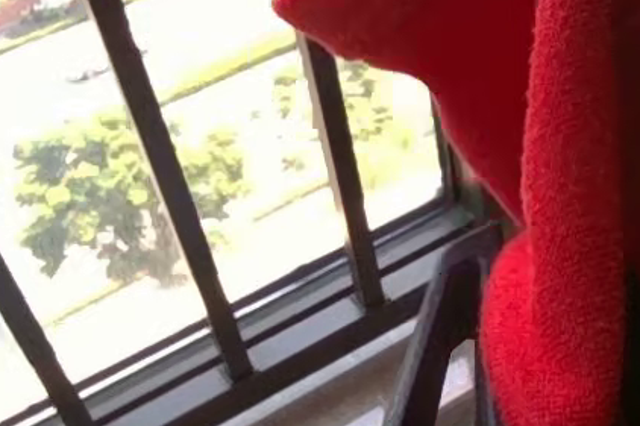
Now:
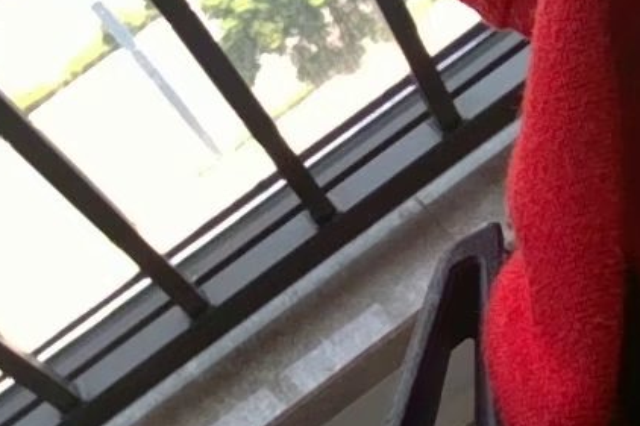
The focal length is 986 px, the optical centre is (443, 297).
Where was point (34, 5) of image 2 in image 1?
out of view
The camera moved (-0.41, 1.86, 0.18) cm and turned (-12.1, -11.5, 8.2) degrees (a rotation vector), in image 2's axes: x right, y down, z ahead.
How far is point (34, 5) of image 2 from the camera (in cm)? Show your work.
Same point in image 1: out of view, so can't triangulate
Depth by eye ≈ 62.4 cm
